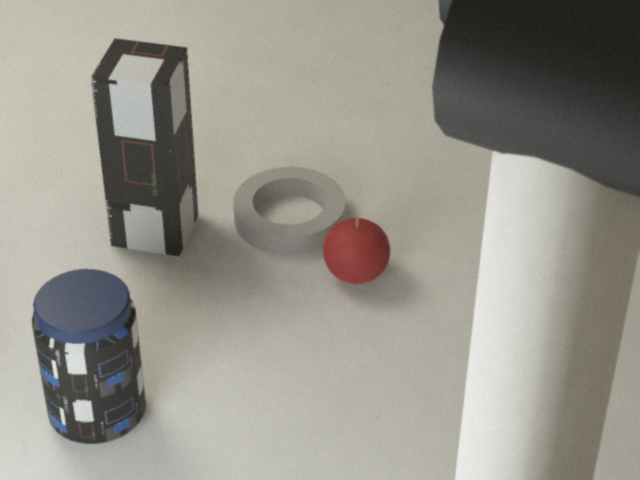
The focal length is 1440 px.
I want to know how far the surface at [58, 120] is from the box at [146, 145]. Roughly 0.30 meters
Compared with the surface at [58, 120], is the jar at [89, 356] farther from the camera? (Y/N) N
Find the distance between the box at [146, 145] and the camera. Roughly 1.36 meters
Is the surface at [154, 243] farther from the camera than the surface at [44, 318], or is it the other way around? The surface at [154, 243]
Please report the distance between the lens and the surface at [547, 272]. Roughly 0.63 meters
Find the depth of the surface at [408, 277]. Roughly 1.42 meters
Can you measure the jar at [89, 356] to the surface at [324, 46]? Roughly 0.68 meters
Please report the distance between the lens and the surface at [138, 307]. Roughly 1.39 meters
